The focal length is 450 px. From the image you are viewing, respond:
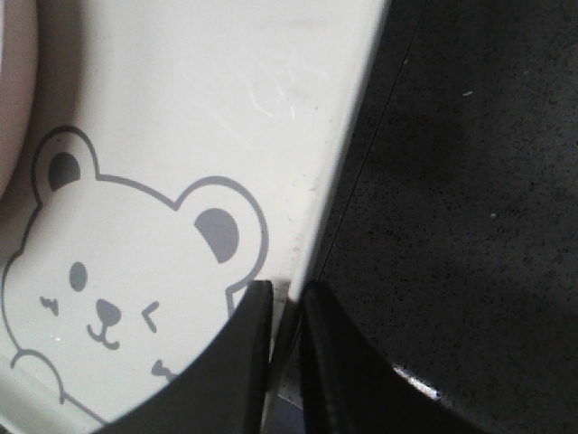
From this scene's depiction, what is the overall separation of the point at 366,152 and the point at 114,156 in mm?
149

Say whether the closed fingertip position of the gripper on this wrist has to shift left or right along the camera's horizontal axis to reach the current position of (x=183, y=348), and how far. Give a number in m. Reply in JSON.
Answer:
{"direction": "left", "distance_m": 0.033}

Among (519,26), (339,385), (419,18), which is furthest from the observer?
(419,18)

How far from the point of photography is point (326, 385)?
2.79 inches

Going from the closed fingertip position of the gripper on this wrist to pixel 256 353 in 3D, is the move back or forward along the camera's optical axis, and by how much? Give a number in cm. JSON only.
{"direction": "back", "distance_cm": 4.0}

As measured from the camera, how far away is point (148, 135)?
14.9 cm

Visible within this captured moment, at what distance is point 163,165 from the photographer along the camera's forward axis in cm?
14.6

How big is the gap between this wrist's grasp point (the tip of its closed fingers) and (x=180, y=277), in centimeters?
4.1

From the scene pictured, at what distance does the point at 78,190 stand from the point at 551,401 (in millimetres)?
217

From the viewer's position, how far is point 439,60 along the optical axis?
0.826 feet

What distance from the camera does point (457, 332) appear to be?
0.223m

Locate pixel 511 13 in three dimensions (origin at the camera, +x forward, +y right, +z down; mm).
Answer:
(238, 119, -100)

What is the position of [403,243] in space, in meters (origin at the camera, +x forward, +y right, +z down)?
(0.241, 0.062, 0.023)

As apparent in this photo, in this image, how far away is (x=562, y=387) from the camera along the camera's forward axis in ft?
0.652

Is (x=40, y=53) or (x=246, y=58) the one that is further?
(x=40, y=53)

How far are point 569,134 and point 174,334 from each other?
206 mm

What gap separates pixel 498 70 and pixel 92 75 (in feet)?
0.652

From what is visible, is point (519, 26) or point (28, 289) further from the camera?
point (519, 26)

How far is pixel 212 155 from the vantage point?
5.47 inches

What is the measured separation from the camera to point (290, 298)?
0.357 ft

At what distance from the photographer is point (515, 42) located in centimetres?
23.7

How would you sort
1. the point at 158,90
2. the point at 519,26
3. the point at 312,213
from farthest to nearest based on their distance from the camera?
the point at 519,26, the point at 158,90, the point at 312,213

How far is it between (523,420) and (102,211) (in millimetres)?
201

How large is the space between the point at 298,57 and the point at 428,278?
0.150 m

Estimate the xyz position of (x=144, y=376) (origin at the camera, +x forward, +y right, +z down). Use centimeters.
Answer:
(14.7, -4.7, 5.7)

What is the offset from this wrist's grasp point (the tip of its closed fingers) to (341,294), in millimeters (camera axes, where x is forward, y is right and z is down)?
(129, 30, 22)
